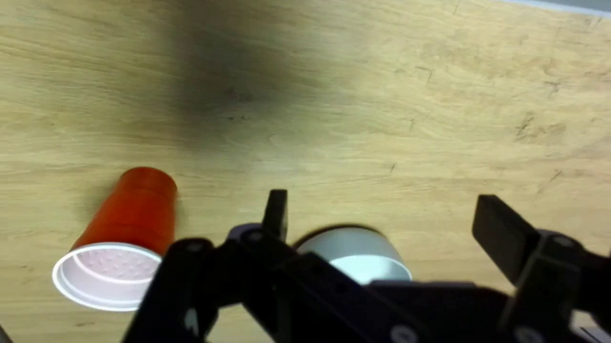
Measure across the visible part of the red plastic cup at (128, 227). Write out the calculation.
Real span ~ 14.8 cm
Edges: (86, 305), (159, 170)
Apparent span = sqrt((159 - 86)**2 + (305 - 170)**2) = 153 px
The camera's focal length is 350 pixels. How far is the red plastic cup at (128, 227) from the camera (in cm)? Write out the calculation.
Depth = focal length * real span / apparent span = 350 * 14.8 / 153 = 33.9 cm
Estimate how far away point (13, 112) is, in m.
0.331
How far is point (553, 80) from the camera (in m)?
0.395
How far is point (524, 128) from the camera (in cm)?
43.3
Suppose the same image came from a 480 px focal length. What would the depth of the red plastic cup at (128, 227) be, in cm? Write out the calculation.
Depth = focal length * real span / apparent span = 480 * 14.8 / 153 = 46.4 cm
